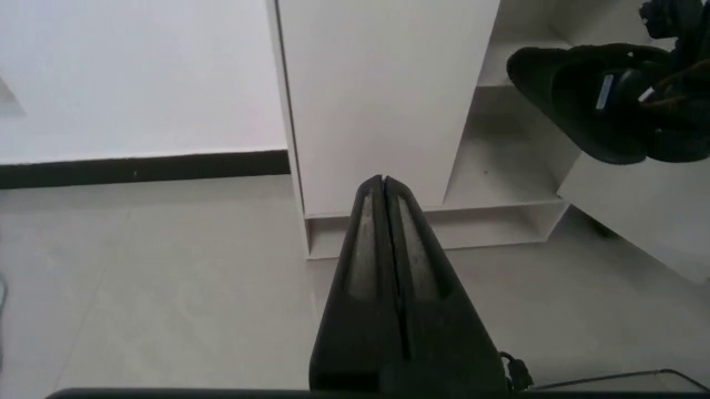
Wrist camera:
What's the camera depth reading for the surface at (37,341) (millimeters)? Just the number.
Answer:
563
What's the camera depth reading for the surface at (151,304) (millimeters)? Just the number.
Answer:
608
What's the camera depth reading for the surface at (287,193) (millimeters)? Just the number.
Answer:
761
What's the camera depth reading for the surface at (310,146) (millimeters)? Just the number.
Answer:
464
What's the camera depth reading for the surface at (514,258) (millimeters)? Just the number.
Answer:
696
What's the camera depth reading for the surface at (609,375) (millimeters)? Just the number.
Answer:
561
